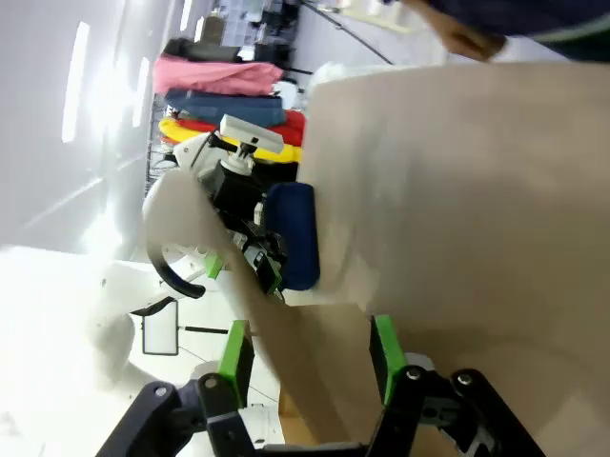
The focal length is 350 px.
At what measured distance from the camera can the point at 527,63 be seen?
0.18 meters

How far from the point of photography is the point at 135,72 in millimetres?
4086

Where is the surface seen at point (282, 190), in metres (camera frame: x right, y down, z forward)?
(-0.044, -0.087, 0.658)

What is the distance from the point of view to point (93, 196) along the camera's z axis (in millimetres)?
3443

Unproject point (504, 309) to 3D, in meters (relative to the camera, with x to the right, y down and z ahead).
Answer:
(0.132, 0.049, 0.199)

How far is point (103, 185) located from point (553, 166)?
174.36 inches

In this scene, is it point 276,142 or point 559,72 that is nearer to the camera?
point 559,72

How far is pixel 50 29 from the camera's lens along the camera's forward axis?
1821 mm

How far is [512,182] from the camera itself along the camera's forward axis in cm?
20.2

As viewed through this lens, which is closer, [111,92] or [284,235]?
[284,235]

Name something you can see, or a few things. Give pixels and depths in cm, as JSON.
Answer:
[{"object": "blue pouch", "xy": [294, 233], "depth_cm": 62.0}]

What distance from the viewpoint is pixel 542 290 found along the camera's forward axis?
170mm

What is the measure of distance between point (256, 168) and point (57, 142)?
210.5 cm

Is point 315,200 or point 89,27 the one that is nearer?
point 315,200

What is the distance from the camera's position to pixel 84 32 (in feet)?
7.63

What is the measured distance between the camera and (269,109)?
1.67 m

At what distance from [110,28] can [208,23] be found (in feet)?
13.15

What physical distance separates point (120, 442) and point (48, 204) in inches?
126.90
